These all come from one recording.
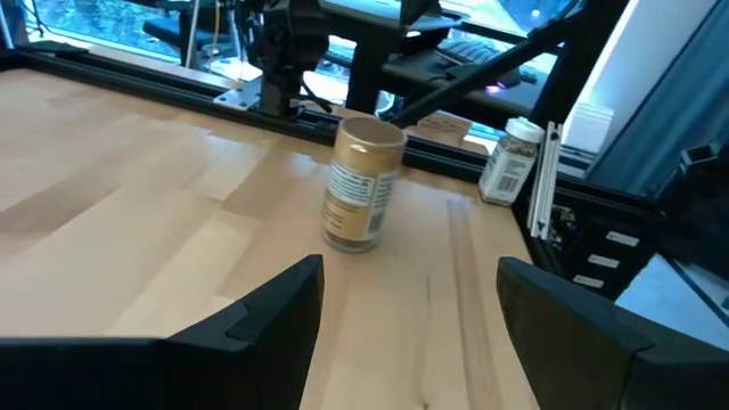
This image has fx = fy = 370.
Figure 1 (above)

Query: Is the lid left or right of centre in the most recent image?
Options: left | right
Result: right
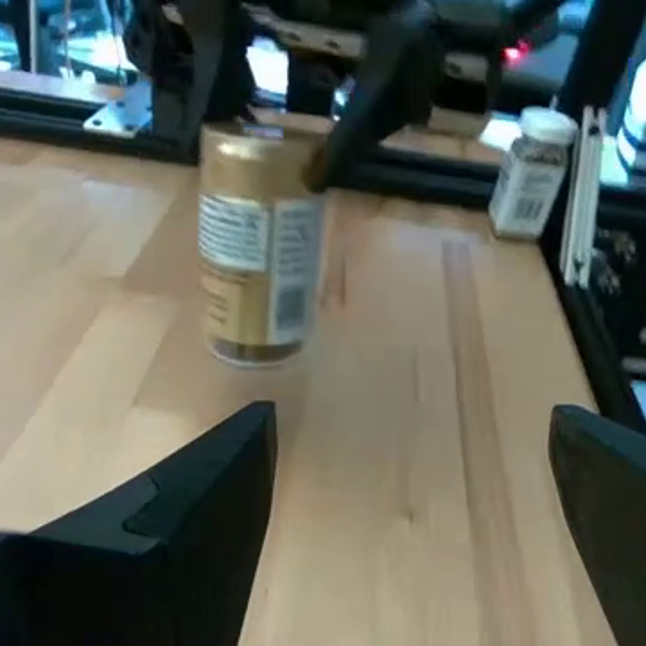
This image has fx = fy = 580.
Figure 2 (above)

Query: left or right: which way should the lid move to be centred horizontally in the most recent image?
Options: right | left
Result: left
